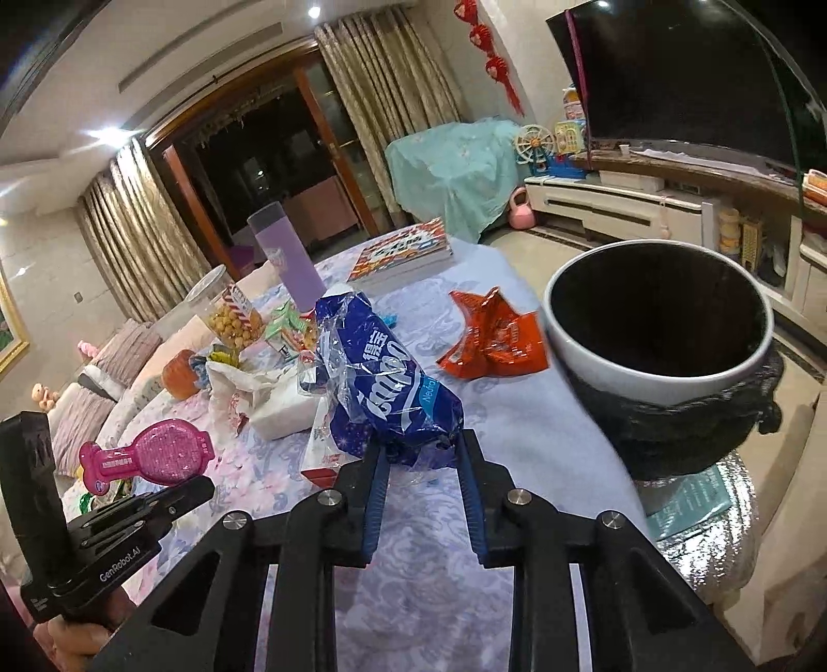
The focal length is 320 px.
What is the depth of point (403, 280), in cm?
43.5
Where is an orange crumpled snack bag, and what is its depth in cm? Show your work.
Pixel: (491, 336)
Edge pixels: (487, 293), (494, 376)
Apparent size = sqrt((494 - 487)^2 + (376 - 293)^2) = 83 px
True size ≈ 5.9 cm
Depth = focal length * true size / apparent size = 320 * 5.9 / 83 = 22.7 cm
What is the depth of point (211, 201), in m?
2.684
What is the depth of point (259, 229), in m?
0.436
